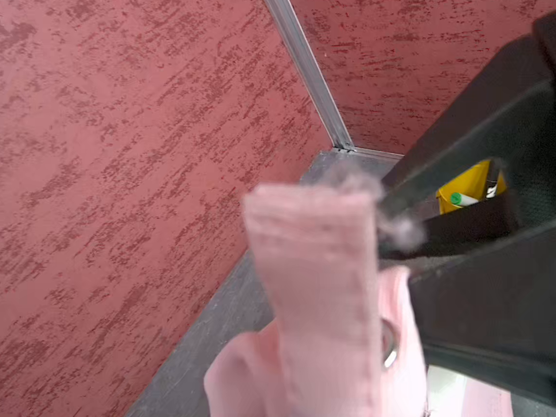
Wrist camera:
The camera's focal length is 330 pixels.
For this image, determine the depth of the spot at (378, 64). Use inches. 22.8 in
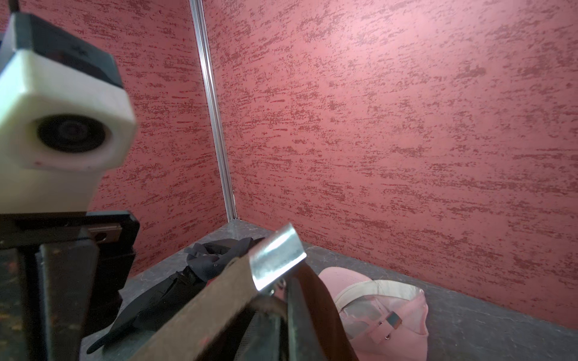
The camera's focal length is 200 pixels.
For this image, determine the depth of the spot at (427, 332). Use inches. 13.2 in
